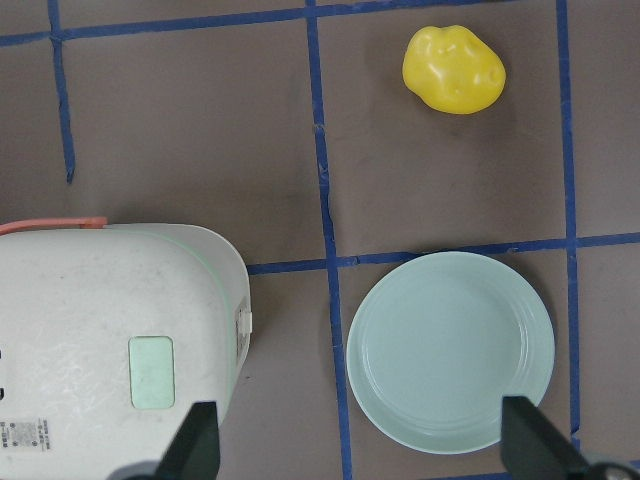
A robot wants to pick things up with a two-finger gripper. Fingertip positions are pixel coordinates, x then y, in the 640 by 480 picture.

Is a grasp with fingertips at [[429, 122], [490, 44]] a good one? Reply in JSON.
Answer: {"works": true}

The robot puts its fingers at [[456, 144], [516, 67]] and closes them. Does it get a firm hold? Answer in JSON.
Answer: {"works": false, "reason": "slips"}

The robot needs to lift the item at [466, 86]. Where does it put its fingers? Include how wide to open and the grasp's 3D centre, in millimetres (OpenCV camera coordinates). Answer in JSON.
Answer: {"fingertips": [[416, 111], [481, 38]], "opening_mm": 89, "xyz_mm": [114, -150, 427]}

